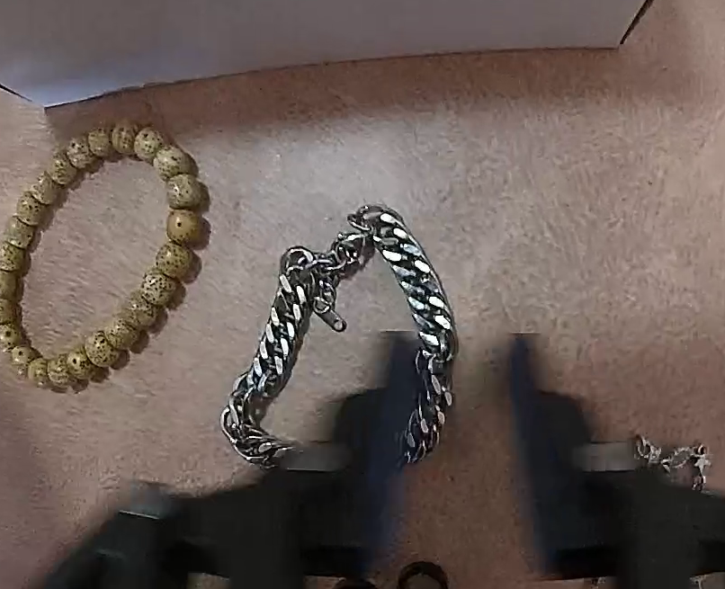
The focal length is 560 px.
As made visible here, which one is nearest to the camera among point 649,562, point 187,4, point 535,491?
point 649,562

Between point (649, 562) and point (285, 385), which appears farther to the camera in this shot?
point (285, 385)

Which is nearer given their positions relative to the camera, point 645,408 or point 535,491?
point 535,491

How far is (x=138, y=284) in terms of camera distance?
5.83 inches

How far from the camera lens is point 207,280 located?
14.5cm

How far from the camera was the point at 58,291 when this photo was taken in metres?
0.153

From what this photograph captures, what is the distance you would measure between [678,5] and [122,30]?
0.503 ft

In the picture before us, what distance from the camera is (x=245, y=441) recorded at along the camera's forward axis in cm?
14.0

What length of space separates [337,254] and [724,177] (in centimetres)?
10.5

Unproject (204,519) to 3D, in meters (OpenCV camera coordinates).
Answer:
(-0.026, 0.036, 0.081)

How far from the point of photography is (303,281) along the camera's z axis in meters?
0.140

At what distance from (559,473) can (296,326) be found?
7.8cm

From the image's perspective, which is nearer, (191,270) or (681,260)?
(681,260)

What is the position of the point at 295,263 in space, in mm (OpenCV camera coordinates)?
(-17, -7, 140)

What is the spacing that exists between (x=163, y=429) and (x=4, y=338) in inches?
2.58

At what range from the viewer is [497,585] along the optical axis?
13.1 centimetres

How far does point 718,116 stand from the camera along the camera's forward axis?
0.403ft

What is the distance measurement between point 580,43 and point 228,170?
0.101 metres

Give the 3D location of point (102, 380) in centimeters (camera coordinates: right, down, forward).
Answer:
(-7.7, 2.7, 15.0)

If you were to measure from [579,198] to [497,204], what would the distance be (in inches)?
0.83

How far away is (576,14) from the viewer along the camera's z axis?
114 millimetres

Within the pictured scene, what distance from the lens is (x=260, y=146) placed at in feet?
0.470

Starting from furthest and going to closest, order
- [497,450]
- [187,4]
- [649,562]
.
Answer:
[497,450], [187,4], [649,562]
